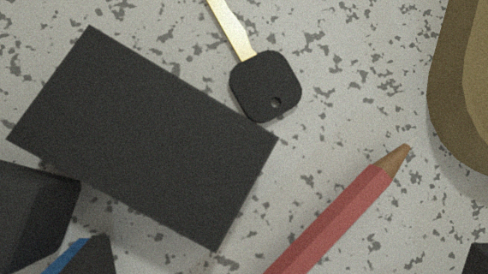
Measured in the wrist cam image, the key's vertical distance from the end effector's aim line is 53mm up.
The sideways correction needed to align the end effector with the spot at (246,163) is 12mm to the left.
The forward distance from the fingertips along the gripper's axis to the key is 37mm.
The approach-axis offset between the TCP and the spot at (425,141) is 41mm.
Relative to the jaws and in their own frame, the pencil is 13mm to the right, 4mm up and 10mm forward.
From the end effector fingertips to the block it is 55mm.
